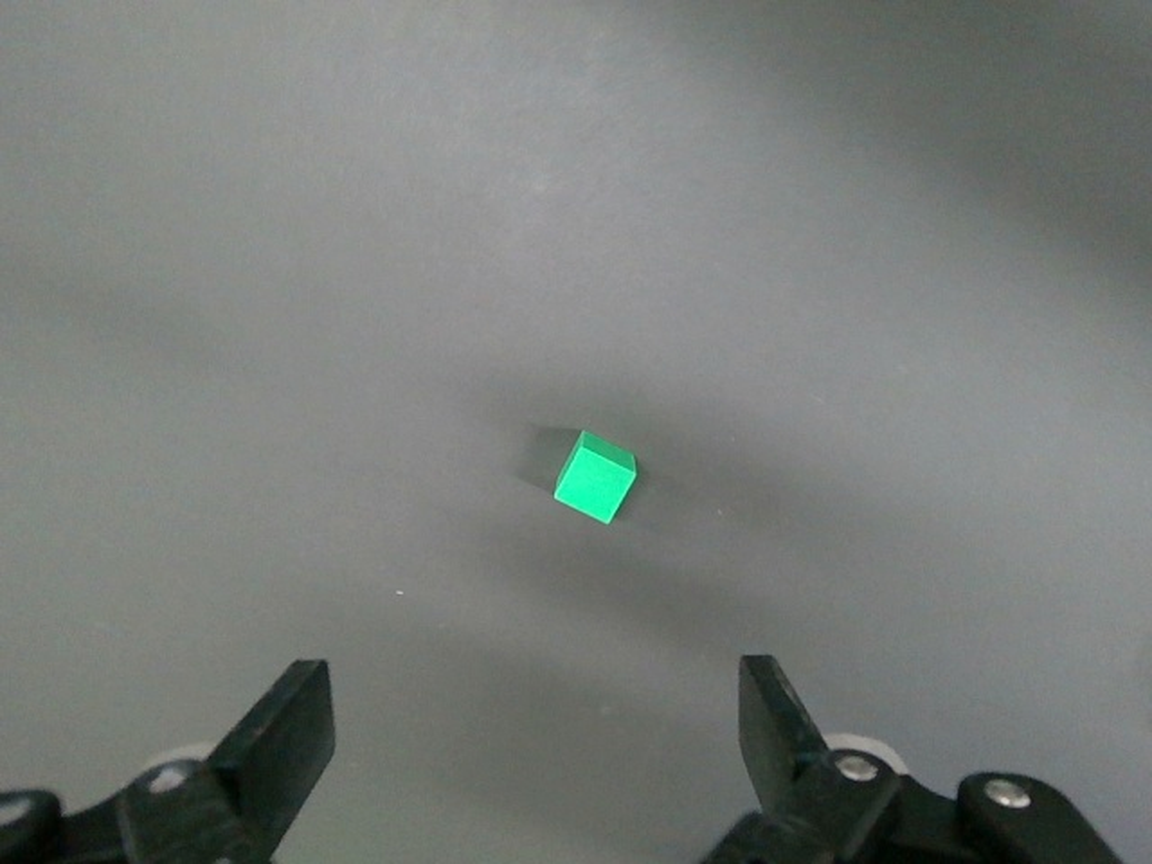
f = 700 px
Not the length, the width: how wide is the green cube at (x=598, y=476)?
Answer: 38 millimetres.
